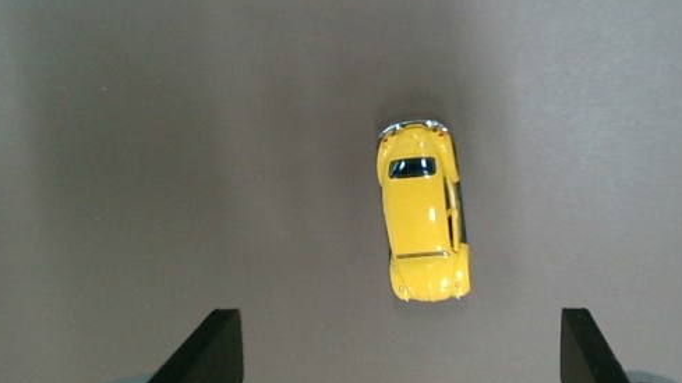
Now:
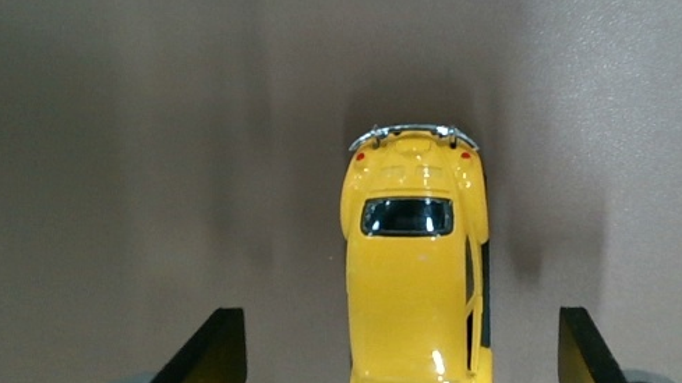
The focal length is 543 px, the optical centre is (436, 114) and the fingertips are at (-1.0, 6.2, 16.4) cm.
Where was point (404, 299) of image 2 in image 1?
[414, 210]
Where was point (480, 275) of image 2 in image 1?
[454, 198]
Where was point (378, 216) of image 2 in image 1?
[397, 169]
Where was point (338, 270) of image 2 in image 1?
[377, 207]
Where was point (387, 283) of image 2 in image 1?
[404, 203]
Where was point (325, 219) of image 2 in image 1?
[368, 181]
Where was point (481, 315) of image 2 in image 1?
[457, 220]
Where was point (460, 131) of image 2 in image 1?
[439, 123]
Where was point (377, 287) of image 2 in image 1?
[399, 205]
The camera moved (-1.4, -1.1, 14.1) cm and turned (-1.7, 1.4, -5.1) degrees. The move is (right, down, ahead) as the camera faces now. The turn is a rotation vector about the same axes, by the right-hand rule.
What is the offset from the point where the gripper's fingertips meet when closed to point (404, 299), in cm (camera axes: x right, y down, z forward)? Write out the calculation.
In image 1: (414, 210)
Lens distortion: small
Corrected for the turn = (414, 210) rotated by (1.7, -1.4, 5.1) degrees = (393, 191)
Disparity in y = 191 − 299 = -108 px
Pixels from centre = 191 − 114 = 77 px
Depth = (focal length × move down − pixels from centre × move ahead) / disparity = (543 × (-1.1) − 77 × 14.1) / (-108) = (-597.3 − 1085.7) / (-108) = -1683 / (-108) = 15.6 cm
Right of the camera = (x − centre x) × depth / focal length = (404 − 436) × 15.6 / 543 = -0.9 cm
Down from the camera = (y − centre y) × depth / focal length = (299 − 114) × 15.6 / 543 = 5.3 cm
From the fingertips = (right, down, depth) − fingertips = (-0.9, 5.3, 15.6) − (-1.0, 6.2, 16.4) = (0.1, -0.9, -0.8) cm
Between the fingers? yes
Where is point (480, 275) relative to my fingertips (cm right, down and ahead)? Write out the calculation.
In image 1: (454, 198)
Lens distortion: small
Corrected for the turn = (454, 198) rotated by (1.7, -1.4, 5.1) degrees = (434, 182)
Disparity in y = 182 − 275 = -93 px
Pixels from centre = 182 − 114 = 68 px
Depth = (focal length × move down − pixels from centre × move ahead) / disparity = (543 × (-1.1) − 68 × 14.1) / (-93) = (-597.3 − 958.8) / (-93) = -1556.1 / (-93) = 16.7 cm
Right of the camera = (x − centre x) × depth / focal length = (480 − 436) × 16.7 / 543 = 1.4 cm
Down from the camera = (y − centre y) × depth / focal length = (275 − 114) × 16.7 / 543 = 5.0 cm
From the fingertips = (right, down, depth) − fingertips = (1.4, 5.0, 16.7) − (-1.0, 6.2, 16.4) = (2.4, -1.2, 0.3) cm
Between the fingers? maybe
